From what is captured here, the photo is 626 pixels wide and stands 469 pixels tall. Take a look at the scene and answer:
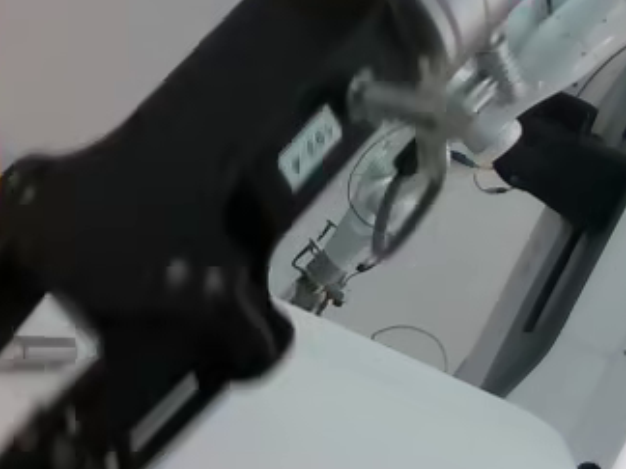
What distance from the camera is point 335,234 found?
2.04m

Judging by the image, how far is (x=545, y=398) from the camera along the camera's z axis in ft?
6.77

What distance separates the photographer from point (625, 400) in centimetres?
202.9

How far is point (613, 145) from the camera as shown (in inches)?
78.54

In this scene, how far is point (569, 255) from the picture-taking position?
2.05 meters

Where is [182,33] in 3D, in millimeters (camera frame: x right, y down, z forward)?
(-86, -133, 769)

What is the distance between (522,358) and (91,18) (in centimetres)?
144.1

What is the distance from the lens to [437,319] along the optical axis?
2408 millimetres

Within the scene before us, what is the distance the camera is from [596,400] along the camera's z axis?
6.703ft

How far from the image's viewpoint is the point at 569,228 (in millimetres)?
2058

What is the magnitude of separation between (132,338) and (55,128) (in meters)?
0.54

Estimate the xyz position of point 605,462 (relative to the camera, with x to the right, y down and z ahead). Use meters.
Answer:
(0.480, 0.377, 2.054)

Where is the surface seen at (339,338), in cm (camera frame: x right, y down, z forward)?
(1.6, 6.4, 73.2)

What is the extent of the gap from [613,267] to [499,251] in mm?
396

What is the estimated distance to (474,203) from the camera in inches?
92.40

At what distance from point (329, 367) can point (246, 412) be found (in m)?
0.12
